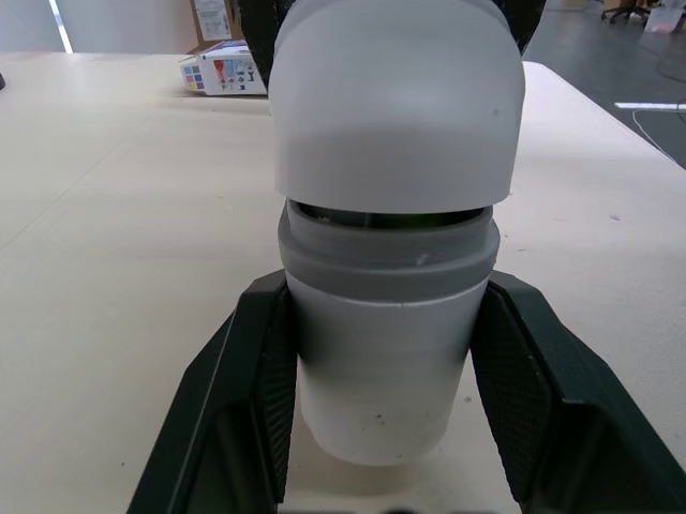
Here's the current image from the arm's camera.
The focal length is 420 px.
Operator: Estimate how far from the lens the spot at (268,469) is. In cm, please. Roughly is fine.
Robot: roughly 7 cm
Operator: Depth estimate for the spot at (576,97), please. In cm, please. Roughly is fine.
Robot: roughly 43 cm
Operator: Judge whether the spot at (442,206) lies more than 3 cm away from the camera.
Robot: yep
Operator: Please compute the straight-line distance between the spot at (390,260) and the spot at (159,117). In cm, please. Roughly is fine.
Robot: roughly 40 cm
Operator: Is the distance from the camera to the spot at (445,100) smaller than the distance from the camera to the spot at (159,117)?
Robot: yep
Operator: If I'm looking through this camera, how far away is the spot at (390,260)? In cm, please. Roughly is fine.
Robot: roughly 7 cm
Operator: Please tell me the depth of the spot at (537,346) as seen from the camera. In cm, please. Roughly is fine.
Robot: roughly 6 cm
